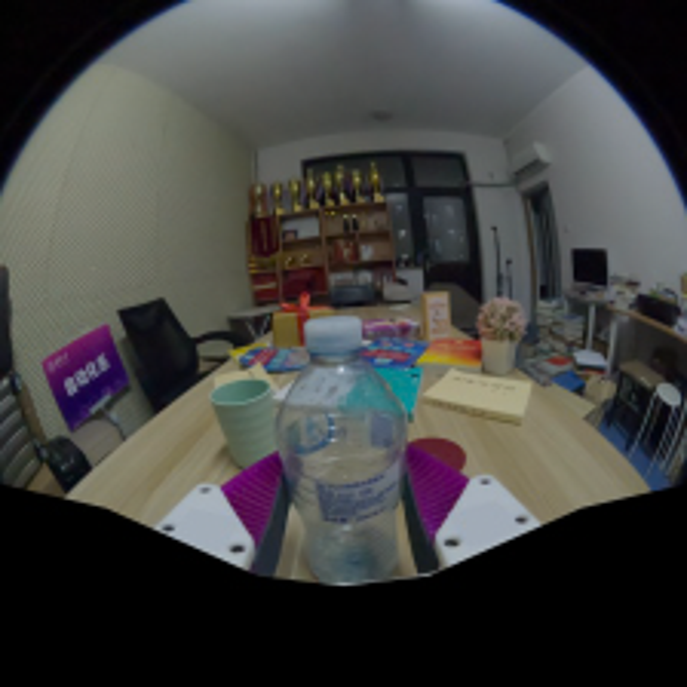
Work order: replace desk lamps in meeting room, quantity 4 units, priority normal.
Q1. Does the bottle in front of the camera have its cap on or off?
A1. The bottle has its cap on.

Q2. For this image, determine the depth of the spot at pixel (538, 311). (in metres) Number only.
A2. 1.90

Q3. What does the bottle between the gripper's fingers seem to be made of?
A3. It seems to be made of clear plastic.

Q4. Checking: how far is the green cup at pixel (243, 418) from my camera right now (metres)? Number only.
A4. 0.29

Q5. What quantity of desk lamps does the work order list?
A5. 4 units

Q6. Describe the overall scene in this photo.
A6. A gripper with purple ribbed fingers is at a wooden table in an office-like room, with a bottle right in front of it. The table also holds a cup, a pot of pink flowers, a notepad and some colourful papers or booklets. Behind it are shelves topped with a row of gold trophies, and there are chairs and a cluttered desk with a monitor to the sides.

